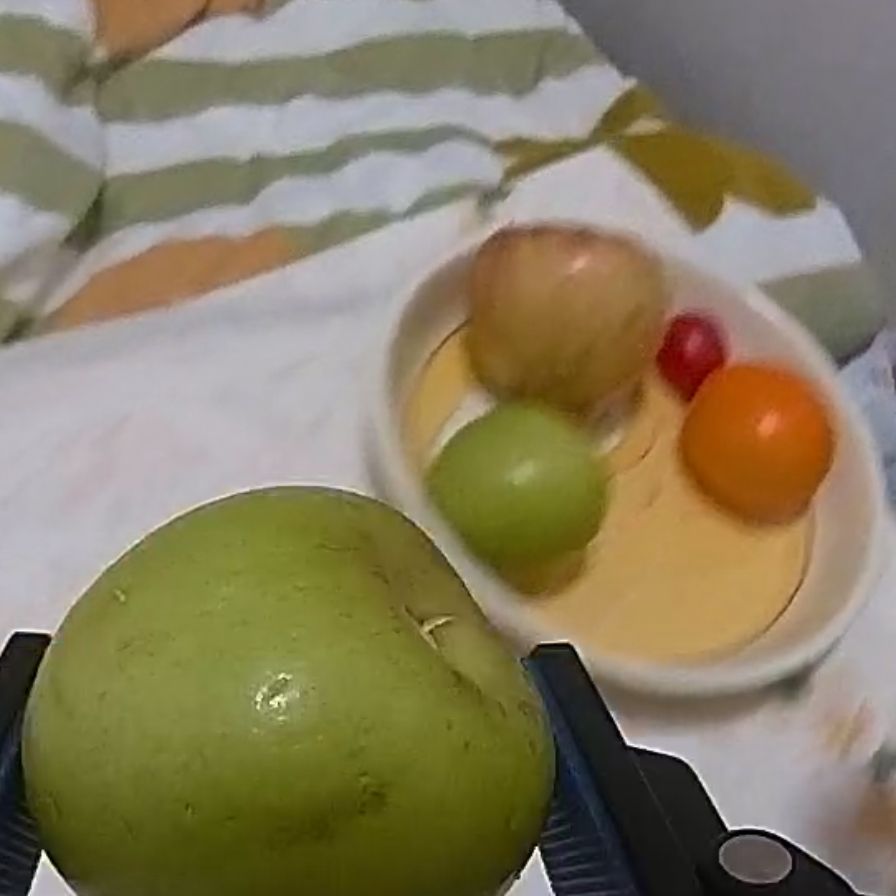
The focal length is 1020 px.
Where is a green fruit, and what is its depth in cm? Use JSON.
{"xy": [518, 481], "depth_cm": 29.4}
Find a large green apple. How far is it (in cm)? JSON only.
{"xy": [288, 749], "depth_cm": 7.8}
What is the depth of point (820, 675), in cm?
32.1
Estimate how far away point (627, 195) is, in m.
0.457
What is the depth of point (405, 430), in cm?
34.4
